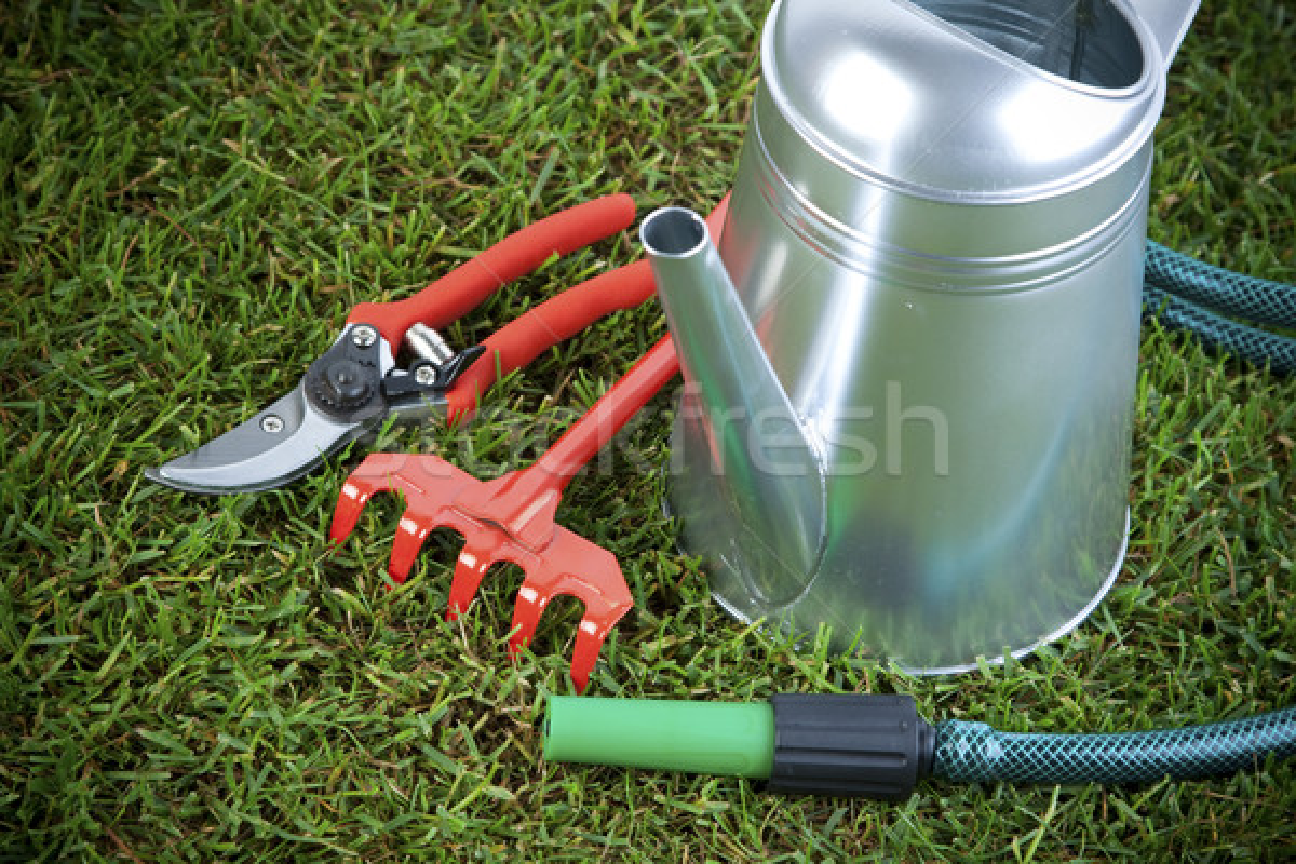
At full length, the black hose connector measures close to 5 cm.
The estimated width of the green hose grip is 2 cm.
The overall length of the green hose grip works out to 8 cm.
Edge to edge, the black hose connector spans 3 cm.
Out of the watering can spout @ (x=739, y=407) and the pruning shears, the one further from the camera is the pruning shears.
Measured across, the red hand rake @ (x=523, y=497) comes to 10 cm.
